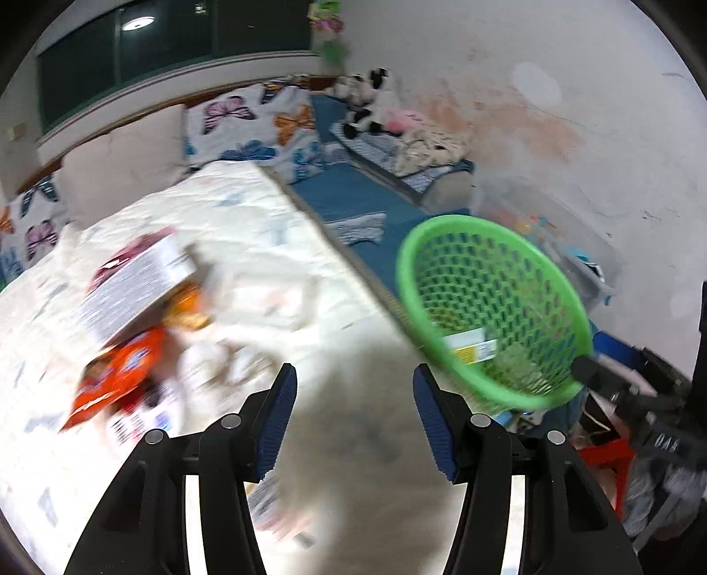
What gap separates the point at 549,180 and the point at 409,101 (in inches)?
28.31

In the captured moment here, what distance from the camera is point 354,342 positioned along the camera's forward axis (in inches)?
8.42

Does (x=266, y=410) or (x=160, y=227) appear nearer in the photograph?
(x=266, y=410)

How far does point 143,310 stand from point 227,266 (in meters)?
0.110

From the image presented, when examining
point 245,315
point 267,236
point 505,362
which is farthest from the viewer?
point 505,362

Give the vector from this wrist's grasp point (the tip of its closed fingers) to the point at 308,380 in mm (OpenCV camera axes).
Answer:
(-32, 23, 60)

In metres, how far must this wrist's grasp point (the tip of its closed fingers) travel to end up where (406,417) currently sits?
0.075

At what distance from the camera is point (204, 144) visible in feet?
2.592

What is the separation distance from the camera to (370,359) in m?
0.206

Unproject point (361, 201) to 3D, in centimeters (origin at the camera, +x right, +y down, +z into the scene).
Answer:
(3.3, -37.2, 96.7)

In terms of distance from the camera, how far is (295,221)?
1.034 ft

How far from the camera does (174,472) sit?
0.183 ft

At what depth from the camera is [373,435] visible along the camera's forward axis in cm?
16.7

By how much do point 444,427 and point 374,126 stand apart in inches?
47.42

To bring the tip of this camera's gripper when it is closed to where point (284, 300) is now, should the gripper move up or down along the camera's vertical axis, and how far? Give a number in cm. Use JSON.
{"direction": "up", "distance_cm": 3.5}

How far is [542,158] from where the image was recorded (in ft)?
2.086

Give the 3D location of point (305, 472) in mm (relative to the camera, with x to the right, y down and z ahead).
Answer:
(-30, 109, 147)

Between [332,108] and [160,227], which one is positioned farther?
[332,108]

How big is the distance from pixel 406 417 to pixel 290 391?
0.345ft

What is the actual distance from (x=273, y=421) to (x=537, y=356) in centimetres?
39.1

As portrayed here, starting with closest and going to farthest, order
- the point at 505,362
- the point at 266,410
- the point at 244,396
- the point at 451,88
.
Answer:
the point at 266,410
the point at 244,396
the point at 505,362
the point at 451,88

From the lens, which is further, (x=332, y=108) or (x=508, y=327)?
(x=332, y=108)

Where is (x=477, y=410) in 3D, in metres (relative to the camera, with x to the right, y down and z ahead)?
(0.101, 0.088, 0.192)

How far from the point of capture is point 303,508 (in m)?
0.131

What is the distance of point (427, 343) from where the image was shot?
215 millimetres

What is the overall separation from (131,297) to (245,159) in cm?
94.1

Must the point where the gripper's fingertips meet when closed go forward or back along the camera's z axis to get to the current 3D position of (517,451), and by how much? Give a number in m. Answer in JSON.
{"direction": "back", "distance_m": 0.068}
